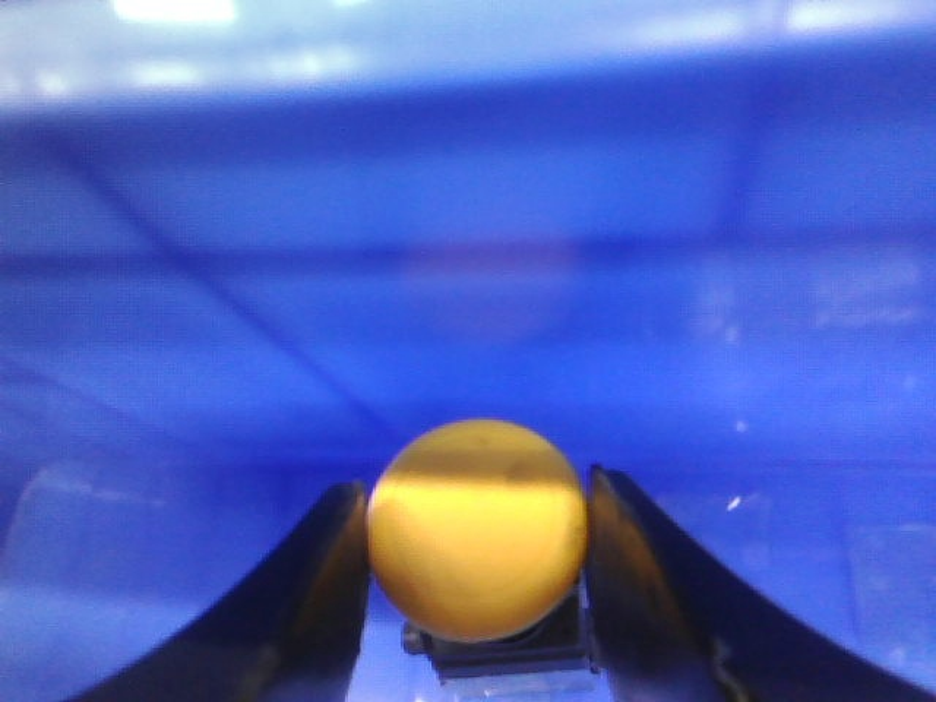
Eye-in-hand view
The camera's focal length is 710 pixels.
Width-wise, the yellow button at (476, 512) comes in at 3 cm.
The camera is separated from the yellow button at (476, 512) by 10 cm.
